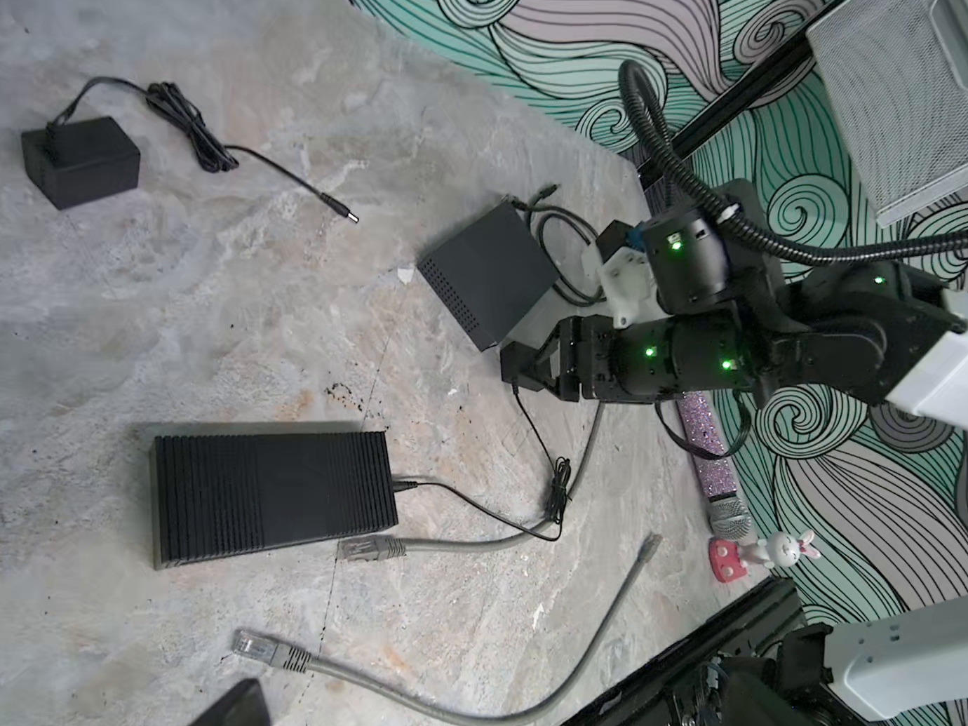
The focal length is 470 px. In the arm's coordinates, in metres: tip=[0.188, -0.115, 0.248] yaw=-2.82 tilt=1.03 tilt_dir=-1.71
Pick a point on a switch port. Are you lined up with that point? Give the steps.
Switch port: at (391, 482)
Going straight down, the gripper lands at: (235, 668)
Gap right in the image: about 0.075 m
Gap up in the image: about 0.112 m
Image right, in the arm's axes = (cos(yaw), sin(yaw)) = (cos(-2.82), sin(-2.82)) = (-0.949, -0.316)
Image up, in the arm's axes = (-sin(yaw), cos(yaw)) = (0.316, -0.949)
Move = gap right * image right + gap up * image up = 0.075 * (-0.949, -0.316) + 0.112 * (0.316, -0.949) = (-0.036, -0.130) m
Goal = tip + move = (0.188, -0.115) + (-0.036, -0.130) = (0.152, -0.245) m
Length of the move = sqrt((-0.036)^2 + (-0.130)^2) = 0.135 m
Lined up (within 0.02 m)? 0.135 >= 0.02, so no
